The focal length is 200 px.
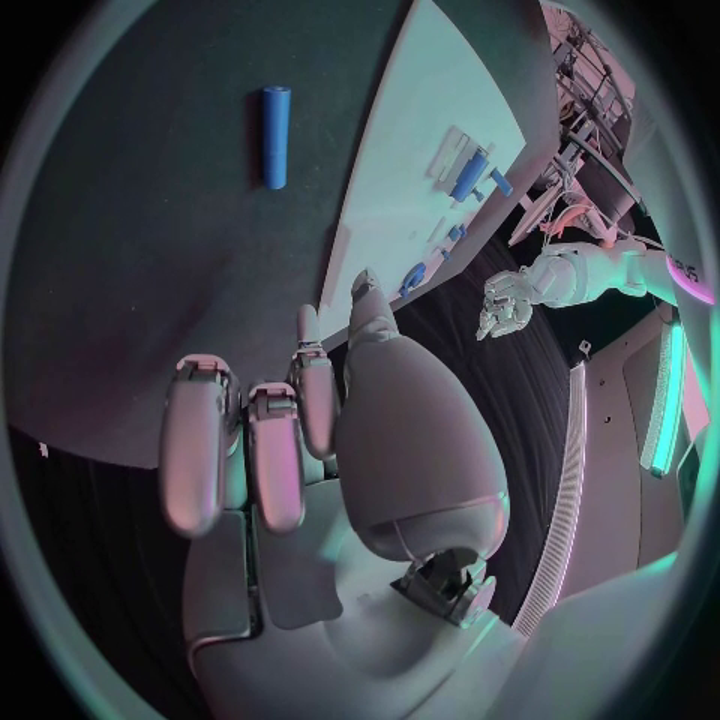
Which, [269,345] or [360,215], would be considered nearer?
[360,215]

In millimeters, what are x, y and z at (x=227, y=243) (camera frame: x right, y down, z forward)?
(-91, -66, 120)

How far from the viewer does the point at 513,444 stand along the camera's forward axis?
3.313 ft

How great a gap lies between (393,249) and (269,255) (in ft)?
0.628

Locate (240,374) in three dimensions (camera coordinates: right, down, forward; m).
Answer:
(-0.160, 0.017, 0.260)

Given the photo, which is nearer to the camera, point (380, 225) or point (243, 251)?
point (243, 251)

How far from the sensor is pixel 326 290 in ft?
0.840

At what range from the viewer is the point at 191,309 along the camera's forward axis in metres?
0.134

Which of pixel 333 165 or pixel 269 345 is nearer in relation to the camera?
pixel 333 165

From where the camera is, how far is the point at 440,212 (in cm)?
26.8

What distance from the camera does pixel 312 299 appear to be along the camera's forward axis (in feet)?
0.822

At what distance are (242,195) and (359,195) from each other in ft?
0.336

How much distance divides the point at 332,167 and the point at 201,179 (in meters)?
0.092

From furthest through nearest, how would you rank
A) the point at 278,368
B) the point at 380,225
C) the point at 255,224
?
the point at 278,368, the point at 380,225, the point at 255,224

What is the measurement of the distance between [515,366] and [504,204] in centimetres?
117.4

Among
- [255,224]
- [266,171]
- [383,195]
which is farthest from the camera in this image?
[383,195]

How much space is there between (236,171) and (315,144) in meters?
0.054

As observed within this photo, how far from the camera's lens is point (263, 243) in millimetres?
143

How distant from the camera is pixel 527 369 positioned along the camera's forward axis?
4.251 feet

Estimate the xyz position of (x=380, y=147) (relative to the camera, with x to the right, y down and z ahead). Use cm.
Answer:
(2.1, -13.6, 12.8)

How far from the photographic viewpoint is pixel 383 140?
4.85 inches

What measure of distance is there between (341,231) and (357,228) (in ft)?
0.069

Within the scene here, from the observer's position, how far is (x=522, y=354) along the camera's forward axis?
4.327 ft
